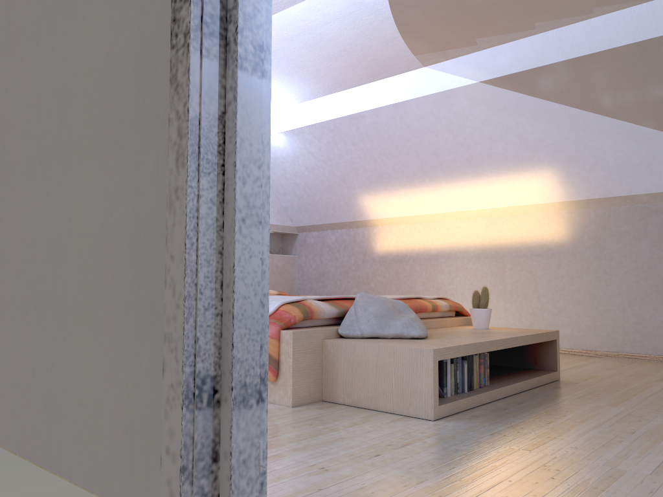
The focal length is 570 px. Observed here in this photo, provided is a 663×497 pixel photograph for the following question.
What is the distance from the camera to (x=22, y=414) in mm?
1961

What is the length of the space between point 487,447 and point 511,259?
347 centimetres

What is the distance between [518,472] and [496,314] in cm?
369

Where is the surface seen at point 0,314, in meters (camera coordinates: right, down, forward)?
(-1.23, 0.25, 2.14)

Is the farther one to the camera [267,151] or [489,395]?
[489,395]

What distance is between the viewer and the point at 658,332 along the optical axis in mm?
4458

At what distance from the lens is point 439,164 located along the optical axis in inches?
210

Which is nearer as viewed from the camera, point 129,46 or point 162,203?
point 162,203

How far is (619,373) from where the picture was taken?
386cm

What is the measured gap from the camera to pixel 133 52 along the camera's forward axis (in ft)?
5.23

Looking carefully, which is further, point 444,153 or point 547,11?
point 444,153

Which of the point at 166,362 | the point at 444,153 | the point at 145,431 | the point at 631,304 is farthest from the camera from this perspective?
the point at 444,153

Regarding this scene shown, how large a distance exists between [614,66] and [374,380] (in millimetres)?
2902

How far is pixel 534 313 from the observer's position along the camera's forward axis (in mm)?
5112

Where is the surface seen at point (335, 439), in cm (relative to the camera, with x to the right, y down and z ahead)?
(2, 72, 215)

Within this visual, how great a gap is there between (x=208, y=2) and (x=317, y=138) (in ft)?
15.7

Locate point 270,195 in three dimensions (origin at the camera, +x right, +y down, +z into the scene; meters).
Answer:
(-0.72, -0.63, 6.80)

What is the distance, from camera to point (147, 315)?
1.48 m

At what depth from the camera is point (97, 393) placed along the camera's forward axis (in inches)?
64.1

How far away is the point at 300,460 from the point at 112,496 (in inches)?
23.6

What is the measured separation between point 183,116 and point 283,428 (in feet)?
5.10

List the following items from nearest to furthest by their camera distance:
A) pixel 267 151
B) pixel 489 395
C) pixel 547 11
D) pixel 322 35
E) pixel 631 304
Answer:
pixel 267 151
pixel 489 395
pixel 547 11
pixel 322 35
pixel 631 304

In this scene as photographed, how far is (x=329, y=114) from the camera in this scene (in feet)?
18.3
